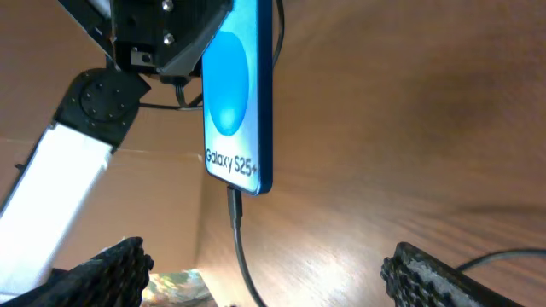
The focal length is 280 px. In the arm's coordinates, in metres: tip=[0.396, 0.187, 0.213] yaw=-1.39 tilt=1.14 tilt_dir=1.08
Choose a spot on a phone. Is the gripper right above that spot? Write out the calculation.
Phone: at (237, 58)
Spot straight below the gripper: (529, 225)
Error right in the picture ≈ -0.035 m
Error up in the picture ≈ 0.089 m
Picture right, in the arm's axes = (cos(yaw), sin(yaw)) = (cos(-1.39), sin(-1.39)) = (0.180, -0.984)
Picture up, in the arm's axes = (-sin(yaw), cos(yaw)) = (0.984, 0.180)
Move = error right × picture right + error up × picture up = -0.035 × (0.180, -0.984) + 0.089 × (0.984, 0.180) = (0.081, 0.050) m
Target = tip + move = (0.396, 0.187) + (0.081, 0.050) = (0.477, 0.237) m
Distance to move = √(0.081² + 0.050²) = 0.095 m
Lined up (within 0.02 m)? 0.095 ≥ 0.02, so no
